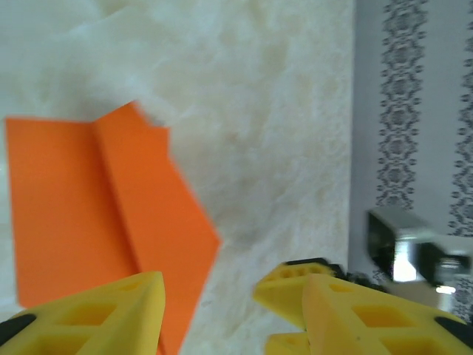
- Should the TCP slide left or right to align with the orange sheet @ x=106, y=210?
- left
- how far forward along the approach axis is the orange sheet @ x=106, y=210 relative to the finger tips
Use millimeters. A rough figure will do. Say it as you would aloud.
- eighty millimetres
